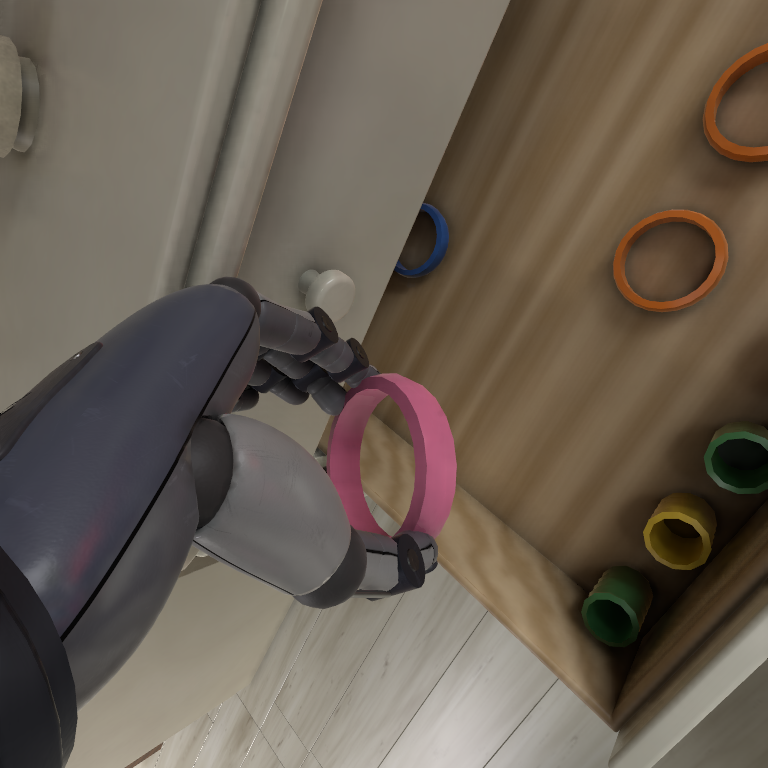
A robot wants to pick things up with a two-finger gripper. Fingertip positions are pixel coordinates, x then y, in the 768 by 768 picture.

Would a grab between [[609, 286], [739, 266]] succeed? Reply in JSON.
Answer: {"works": true}

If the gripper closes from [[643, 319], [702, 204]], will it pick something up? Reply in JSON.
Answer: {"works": true}

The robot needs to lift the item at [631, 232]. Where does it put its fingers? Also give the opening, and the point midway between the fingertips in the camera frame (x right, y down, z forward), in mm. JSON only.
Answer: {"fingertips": [[619, 304], [726, 216]], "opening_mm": 90, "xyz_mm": [217, -92, 370]}

